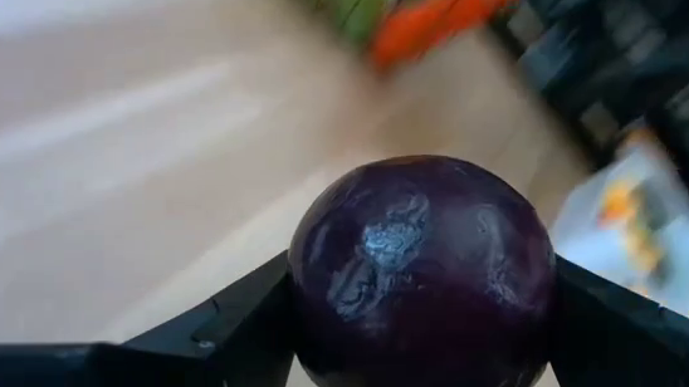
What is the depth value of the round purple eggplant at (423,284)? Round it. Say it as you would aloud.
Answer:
seven centimetres
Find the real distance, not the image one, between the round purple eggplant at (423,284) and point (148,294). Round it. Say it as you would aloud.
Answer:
fifteen centimetres
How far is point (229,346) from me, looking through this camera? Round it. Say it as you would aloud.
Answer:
seven centimetres
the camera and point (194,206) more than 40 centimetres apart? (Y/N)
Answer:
N
